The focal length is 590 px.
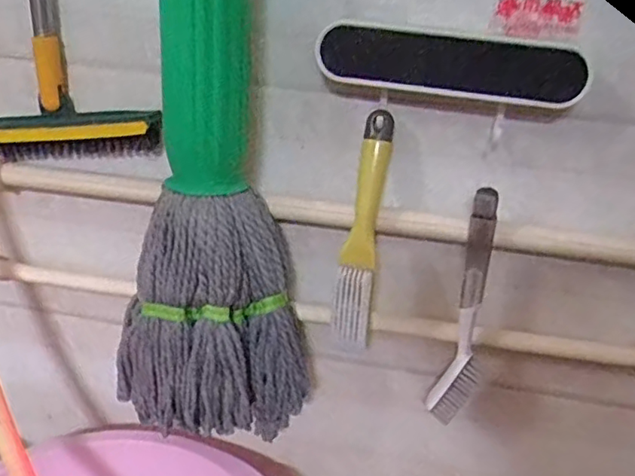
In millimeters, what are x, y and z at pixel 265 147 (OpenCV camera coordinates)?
(-52, -90, 594)

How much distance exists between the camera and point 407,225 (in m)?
0.582

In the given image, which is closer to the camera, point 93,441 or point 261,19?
point 261,19

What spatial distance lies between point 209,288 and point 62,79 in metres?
0.266

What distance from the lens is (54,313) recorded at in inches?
28.78

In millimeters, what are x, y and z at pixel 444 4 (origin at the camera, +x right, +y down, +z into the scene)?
(110, -204, 517)

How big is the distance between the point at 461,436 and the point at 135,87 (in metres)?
0.526

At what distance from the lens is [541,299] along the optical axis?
0.640 metres

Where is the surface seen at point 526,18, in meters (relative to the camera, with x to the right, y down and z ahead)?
(0.177, -0.186, 0.501)

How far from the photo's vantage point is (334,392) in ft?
2.278

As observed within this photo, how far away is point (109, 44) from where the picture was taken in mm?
583

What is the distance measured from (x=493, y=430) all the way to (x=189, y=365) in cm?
36.7

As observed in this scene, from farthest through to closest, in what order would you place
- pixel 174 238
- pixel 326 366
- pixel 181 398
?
pixel 326 366, pixel 181 398, pixel 174 238

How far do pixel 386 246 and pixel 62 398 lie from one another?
48.6cm

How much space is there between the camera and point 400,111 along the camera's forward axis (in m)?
0.540

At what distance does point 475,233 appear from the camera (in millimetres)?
545

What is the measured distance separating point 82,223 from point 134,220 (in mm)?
65

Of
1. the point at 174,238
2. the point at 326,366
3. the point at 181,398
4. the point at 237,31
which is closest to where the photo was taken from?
the point at 237,31

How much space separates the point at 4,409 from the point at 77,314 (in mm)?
165

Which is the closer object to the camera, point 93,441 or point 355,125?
point 355,125

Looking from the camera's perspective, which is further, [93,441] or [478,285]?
[93,441]

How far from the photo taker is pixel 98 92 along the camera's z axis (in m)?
0.602

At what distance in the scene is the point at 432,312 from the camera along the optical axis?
0.626 m
